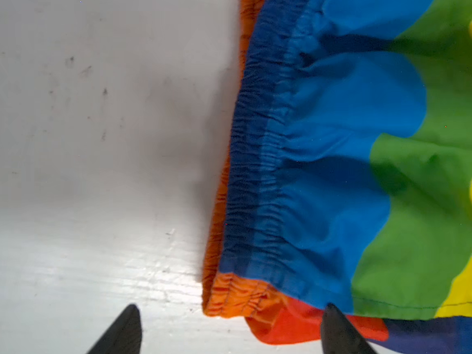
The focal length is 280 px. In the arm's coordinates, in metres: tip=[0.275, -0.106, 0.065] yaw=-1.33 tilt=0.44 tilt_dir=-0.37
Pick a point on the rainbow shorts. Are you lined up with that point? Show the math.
Rainbow shorts: at (434, 133)
Spot straight below the gripper: (197, 247)
Offset right in the picture ≈ 0.117 m
Offset up in the picture ≈ 0.058 m
Picture right, in the arm's axes = (cos(yaw), sin(yaw)) = (cos(-1.33), sin(-1.33)) = (0.238, -0.971)
Picture up, in the arm's axes = (-sin(yaw), cos(yaw)) = (0.971, 0.238)
Move = offset right × picture right + offset up × picture up = 0.117 × (0.238, -0.971) + 0.058 × (0.971, 0.238) = (0.084, -0.100) m
New position = tip + move = (0.275, -0.106) + (0.084, -0.100) = (0.359, -0.206) m
Length of the move = √(0.084² + (-0.100)²) = 0.131 m
Lined up (within 0.02 m)? 0.131 ≥ 0.02, so no
